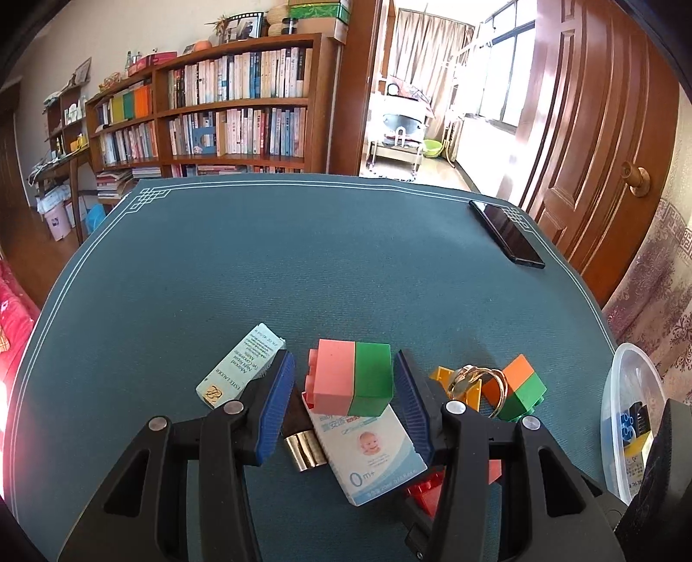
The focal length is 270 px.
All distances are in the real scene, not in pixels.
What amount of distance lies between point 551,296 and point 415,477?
0.944ft

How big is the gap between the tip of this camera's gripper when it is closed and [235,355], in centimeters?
7.3

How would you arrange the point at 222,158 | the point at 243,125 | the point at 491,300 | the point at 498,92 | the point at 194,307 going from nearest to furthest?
the point at 194,307, the point at 491,300, the point at 243,125, the point at 222,158, the point at 498,92

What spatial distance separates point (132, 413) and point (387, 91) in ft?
15.70

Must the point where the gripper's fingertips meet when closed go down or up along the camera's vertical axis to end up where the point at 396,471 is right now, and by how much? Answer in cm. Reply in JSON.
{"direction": "down", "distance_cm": 6.4}

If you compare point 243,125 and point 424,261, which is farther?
point 243,125

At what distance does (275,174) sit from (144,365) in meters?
0.36

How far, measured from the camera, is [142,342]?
0.17 m

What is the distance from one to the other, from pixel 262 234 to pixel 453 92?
460.3cm

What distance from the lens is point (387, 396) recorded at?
11.9cm

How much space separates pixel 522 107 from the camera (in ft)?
2.78

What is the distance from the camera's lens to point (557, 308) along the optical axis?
0.26 m

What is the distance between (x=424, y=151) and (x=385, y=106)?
0.92 meters

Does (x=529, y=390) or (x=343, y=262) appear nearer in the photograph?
(x=529, y=390)

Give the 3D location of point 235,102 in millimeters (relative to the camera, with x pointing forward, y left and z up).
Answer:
(804, 424, 741)

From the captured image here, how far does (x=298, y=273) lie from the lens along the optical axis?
0.821 ft

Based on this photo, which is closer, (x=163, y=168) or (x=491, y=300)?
(x=491, y=300)

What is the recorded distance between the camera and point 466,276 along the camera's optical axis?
0.898 ft

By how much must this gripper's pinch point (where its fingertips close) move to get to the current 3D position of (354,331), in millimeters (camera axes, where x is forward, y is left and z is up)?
(80, -10, 1)

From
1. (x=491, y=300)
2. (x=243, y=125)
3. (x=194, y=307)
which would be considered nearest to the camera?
(x=194, y=307)

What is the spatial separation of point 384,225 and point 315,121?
2.424 feet

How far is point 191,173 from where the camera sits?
1.05 m

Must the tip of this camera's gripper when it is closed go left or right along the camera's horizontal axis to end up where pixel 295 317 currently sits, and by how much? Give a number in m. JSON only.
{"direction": "left", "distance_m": 0.038}

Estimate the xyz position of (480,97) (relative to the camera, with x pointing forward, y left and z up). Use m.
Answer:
(2.685, -1.978, 2.743)

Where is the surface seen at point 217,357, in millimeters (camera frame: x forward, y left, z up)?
(180, 93, -51)

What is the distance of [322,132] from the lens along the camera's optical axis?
929 mm

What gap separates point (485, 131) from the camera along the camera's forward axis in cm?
266.0
